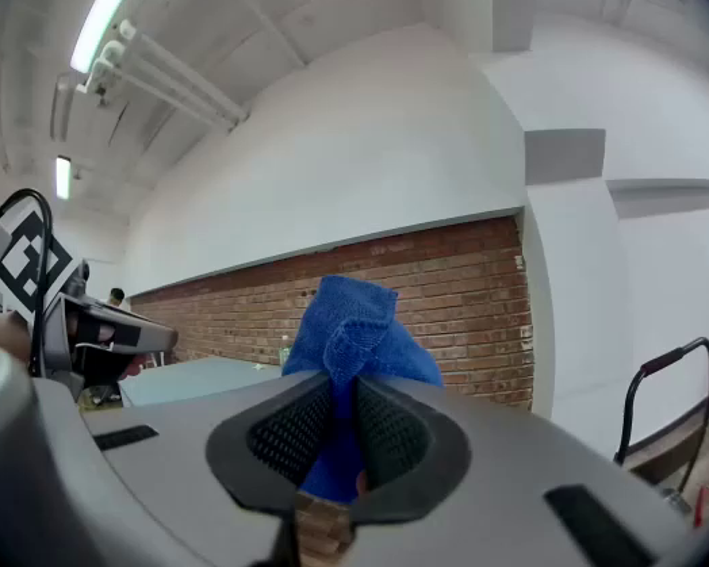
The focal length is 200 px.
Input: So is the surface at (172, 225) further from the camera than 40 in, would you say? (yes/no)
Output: Yes.
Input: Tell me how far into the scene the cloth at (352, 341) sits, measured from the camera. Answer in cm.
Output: 10.4 cm, roughly.
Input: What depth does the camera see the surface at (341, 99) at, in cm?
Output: Its depth is about 101.9 cm.
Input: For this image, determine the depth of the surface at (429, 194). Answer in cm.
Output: It's 82.2 cm away.
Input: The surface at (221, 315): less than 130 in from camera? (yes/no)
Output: Yes.
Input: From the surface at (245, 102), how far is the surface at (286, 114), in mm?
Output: Best guess: 826 mm.
